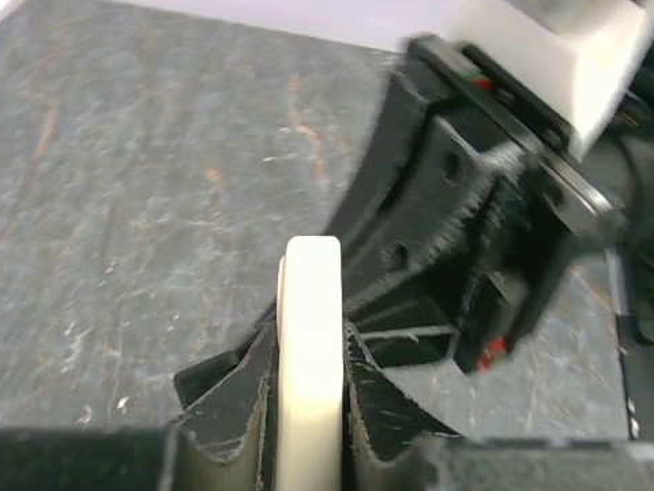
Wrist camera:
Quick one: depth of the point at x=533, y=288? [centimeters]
It's roughly 16.2 cm from the lens.
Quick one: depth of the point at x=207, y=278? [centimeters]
It's roughly 43.0 cm from the lens.
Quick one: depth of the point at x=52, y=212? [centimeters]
It's roughly 46.1 cm from the lens.
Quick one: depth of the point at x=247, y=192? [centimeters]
It's roughly 49.4 cm from the lens.
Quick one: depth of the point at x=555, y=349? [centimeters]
It's roughly 41.4 cm from the lens.
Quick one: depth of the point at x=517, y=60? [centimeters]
It's roughly 14.5 cm from the lens.
